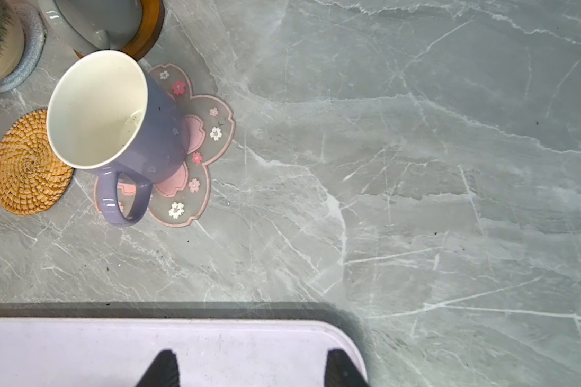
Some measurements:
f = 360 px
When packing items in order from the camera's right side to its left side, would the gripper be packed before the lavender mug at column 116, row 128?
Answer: Yes.
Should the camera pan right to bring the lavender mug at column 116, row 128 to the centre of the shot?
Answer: No.
